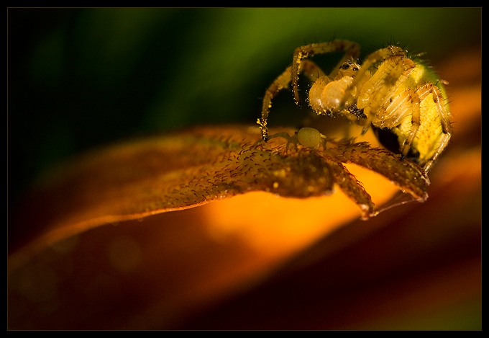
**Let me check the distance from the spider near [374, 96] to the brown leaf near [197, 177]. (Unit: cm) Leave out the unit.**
1.0

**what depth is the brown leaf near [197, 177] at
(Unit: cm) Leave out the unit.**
3.3

